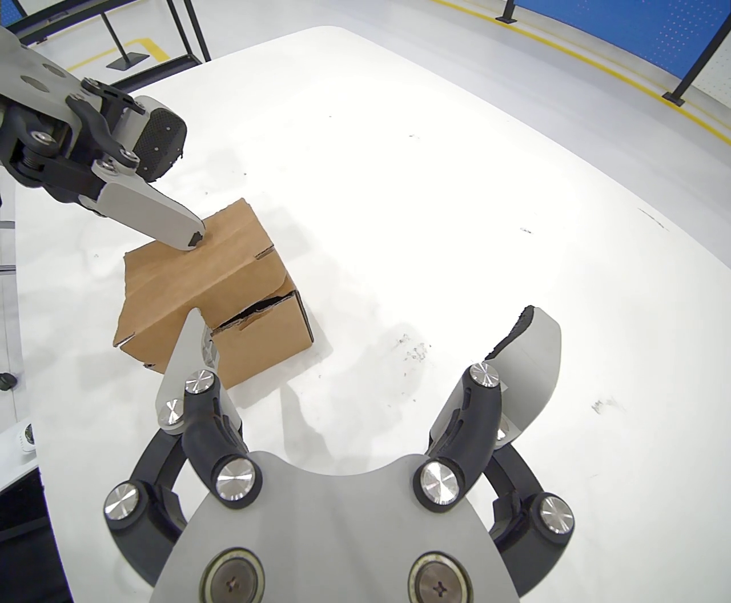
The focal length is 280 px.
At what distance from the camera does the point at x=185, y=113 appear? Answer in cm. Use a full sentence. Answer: In camera coordinates, the point at x=185, y=113 has a depth of 38.4 cm.
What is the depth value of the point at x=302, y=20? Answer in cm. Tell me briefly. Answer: The point at x=302, y=20 sits 204.7 cm from the camera.
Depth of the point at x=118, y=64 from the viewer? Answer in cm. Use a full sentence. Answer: The camera sees the point at x=118, y=64 at a depth of 202.1 cm.
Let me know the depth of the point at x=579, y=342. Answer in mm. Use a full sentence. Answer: From the lens, the point at x=579, y=342 is about 206 mm away.
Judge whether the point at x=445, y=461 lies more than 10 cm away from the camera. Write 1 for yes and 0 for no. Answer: 0
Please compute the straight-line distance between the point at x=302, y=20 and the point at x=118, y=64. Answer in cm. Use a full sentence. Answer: The distance separating the point at x=302, y=20 and the point at x=118, y=64 is roughly 150.9 cm.
